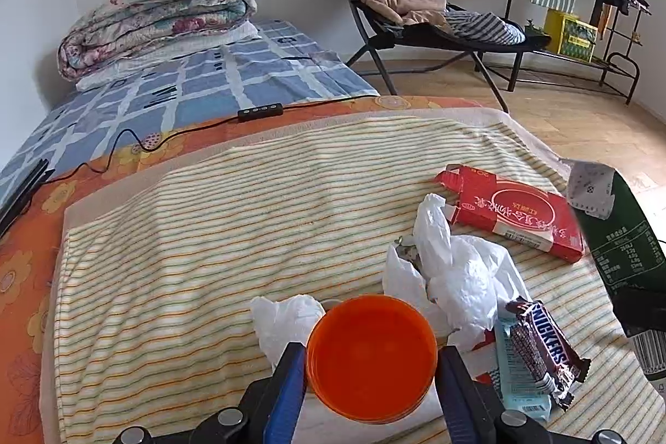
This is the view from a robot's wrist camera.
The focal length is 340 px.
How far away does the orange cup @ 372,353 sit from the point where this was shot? 114 millimetres
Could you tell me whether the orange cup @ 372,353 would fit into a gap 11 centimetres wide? yes
